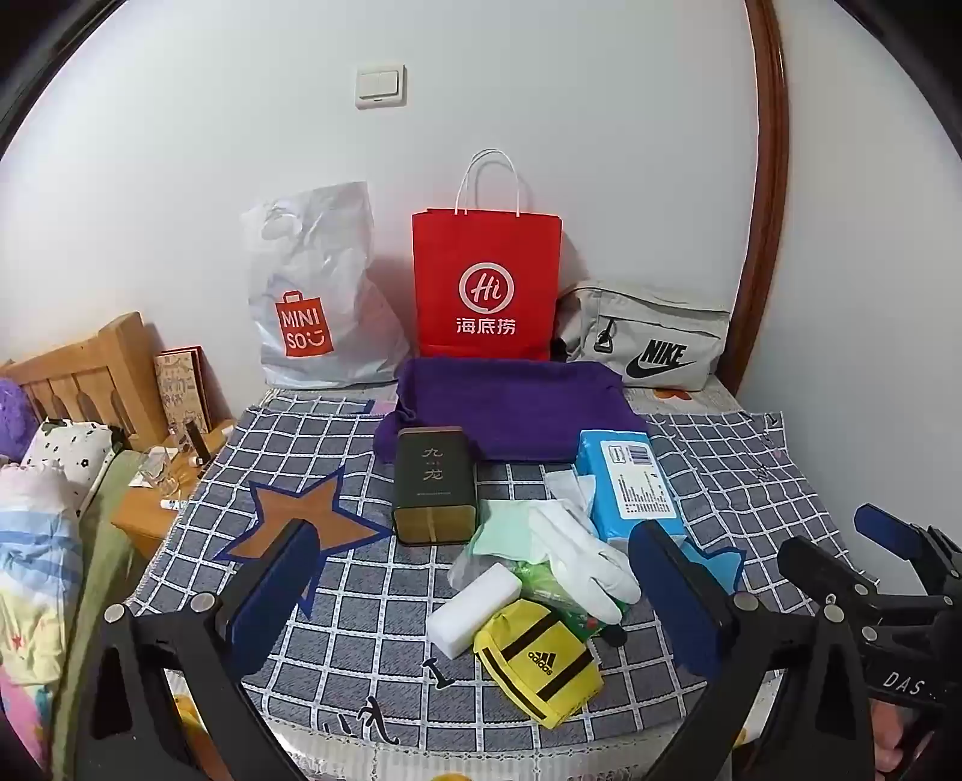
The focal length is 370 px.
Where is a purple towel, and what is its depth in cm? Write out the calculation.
Location: (519, 410)
Edges: (396, 408), (631, 410)
Size in pixels = √((631 − 396)² + (410 − 408)²) = 235 px
Physical size ≈ 34.3 cm
Distance from the camera = focal length × physical size ÷ size in pixels = 370 × 34.3 ÷ 235 = 54.0 cm
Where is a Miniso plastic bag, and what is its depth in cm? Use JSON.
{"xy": [329, 329], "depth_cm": 49.4}
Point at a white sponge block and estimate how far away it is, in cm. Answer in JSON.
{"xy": [452, 625], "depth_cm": 25.1}
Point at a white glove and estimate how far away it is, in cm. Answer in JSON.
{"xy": [589, 568], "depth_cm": 27.6}
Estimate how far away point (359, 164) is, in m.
0.516
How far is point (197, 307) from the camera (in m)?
0.638
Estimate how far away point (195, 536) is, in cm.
31.7
